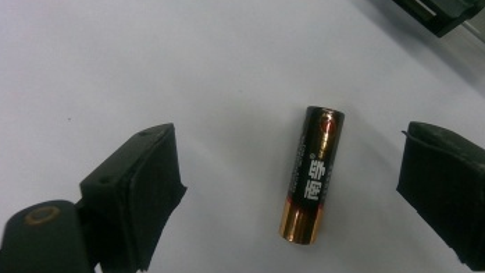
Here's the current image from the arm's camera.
What is the depth value of the black-and-gold AA battery? [cm] Return JSON.

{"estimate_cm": 10.3}

Longest visible extent of the black-and-gold AA battery? [cm] Return JSON.

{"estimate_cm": 4.9}

I'm curious how wide the black-and-gold AA battery is. [cm] Return JSON.

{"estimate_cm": 1.3}

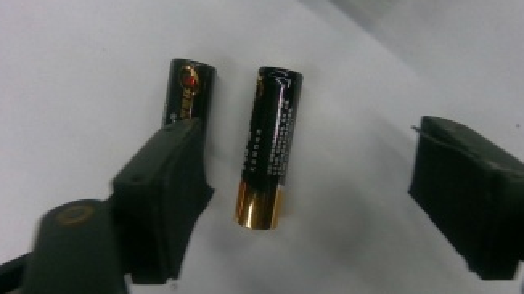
What is the depth value of the black-and-gold AA battery near (278, 81)? [cm] Return JSON.

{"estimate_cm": 10.1}

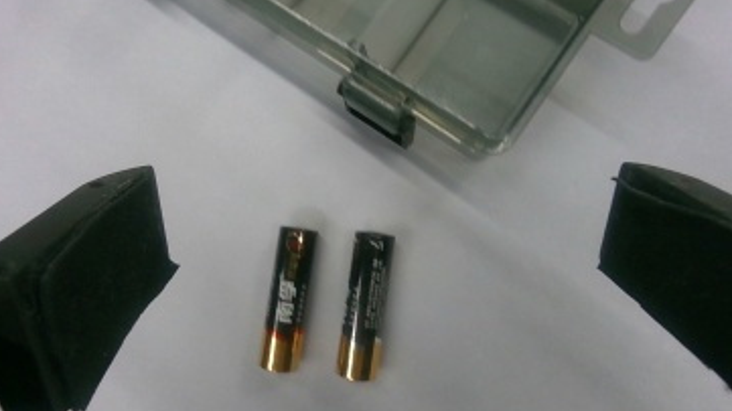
What is the depth value of the black-and-gold AA battery near (295, 250)? [cm] Return JSON.

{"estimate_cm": 15.0}

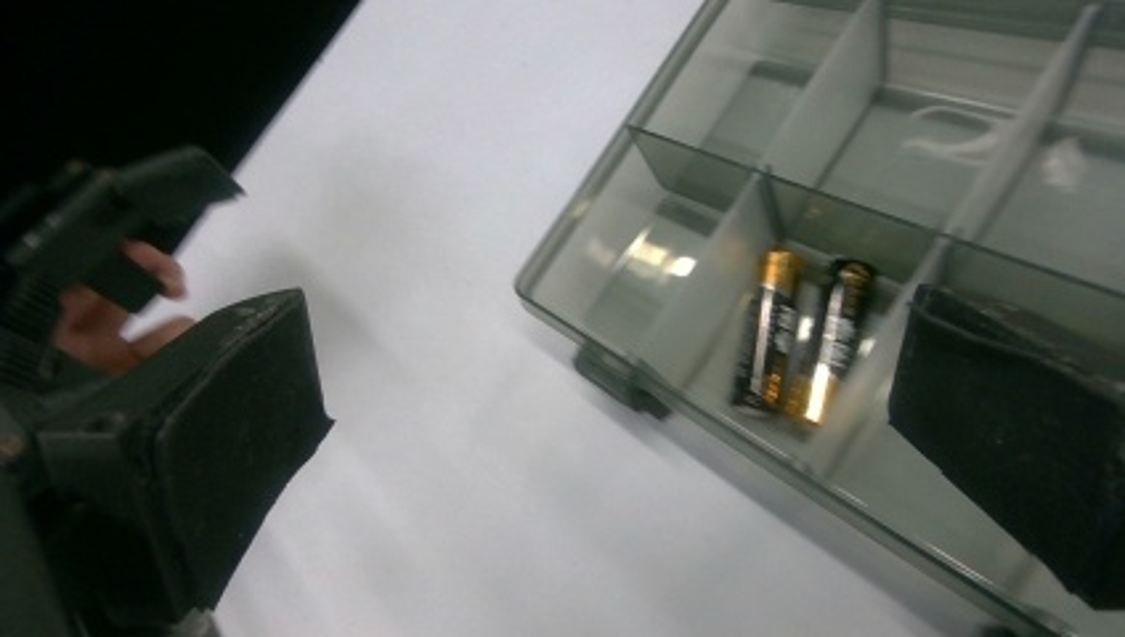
What is the depth value of the black-and-gold AA battery near (770, 314)? [cm] Return JSON.

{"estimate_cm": 16.7}

